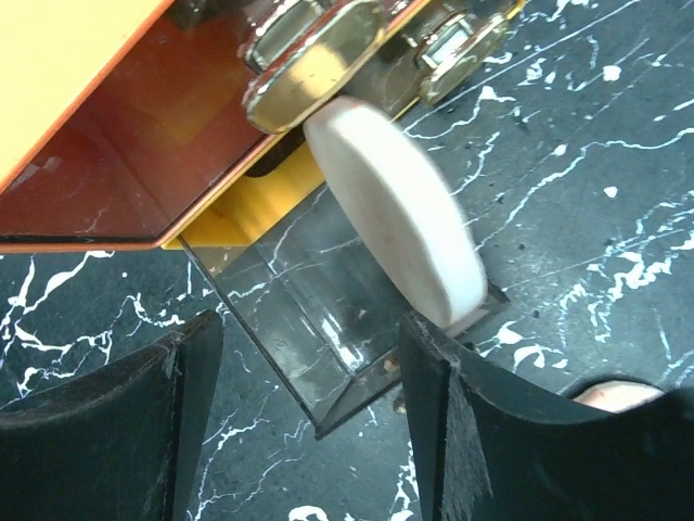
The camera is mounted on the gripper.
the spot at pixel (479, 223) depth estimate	21 centimetres
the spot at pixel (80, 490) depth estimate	6 centimetres
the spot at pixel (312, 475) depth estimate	23 centimetres
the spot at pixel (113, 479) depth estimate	7 centimetres
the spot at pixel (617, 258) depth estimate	20 centimetres
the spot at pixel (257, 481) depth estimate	24 centimetres
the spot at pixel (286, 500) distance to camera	24 centimetres
